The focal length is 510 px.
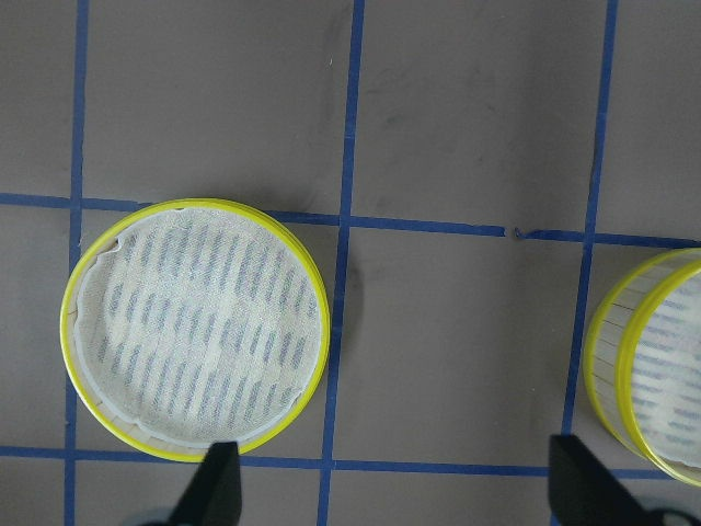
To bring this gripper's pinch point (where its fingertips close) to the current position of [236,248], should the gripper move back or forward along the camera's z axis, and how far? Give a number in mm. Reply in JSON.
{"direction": "forward", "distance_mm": 287}

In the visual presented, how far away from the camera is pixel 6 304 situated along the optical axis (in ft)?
1.524

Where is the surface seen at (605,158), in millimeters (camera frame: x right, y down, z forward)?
(240, -98, 489)

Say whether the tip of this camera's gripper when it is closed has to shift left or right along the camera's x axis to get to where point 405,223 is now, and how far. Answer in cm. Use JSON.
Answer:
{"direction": "right", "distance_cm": 3.6}

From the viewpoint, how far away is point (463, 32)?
468 millimetres

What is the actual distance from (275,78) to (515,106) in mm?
226

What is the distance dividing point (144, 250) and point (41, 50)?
0.660 ft

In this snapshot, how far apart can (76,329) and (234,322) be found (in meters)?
0.129

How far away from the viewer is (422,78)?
47.0cm

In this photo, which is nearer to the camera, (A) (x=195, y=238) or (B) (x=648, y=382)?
(A) (x=195, y=238)

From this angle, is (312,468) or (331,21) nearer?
(331,21)

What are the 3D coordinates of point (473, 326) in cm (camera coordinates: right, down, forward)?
(11.4, 6.5, 49.7)

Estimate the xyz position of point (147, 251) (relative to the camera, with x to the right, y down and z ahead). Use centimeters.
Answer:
(-18.3, -0.7, 44.1)

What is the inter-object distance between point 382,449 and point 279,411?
0.383ft

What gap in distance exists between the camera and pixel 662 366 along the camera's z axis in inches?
19.40

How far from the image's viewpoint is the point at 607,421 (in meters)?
0.497

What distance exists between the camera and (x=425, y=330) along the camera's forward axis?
1.622ft

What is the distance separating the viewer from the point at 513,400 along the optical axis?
508 mm

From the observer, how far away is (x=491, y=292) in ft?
1.624

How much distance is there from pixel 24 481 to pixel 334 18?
1.729ft

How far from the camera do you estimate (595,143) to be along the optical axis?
0.487 m

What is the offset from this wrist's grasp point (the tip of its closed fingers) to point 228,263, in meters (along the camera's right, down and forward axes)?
(-0.125, -0.057, 0.289)

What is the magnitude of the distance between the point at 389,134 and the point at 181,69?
197 millimetres

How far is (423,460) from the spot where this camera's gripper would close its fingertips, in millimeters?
380

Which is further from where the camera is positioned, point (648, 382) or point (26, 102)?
point (648, 382)
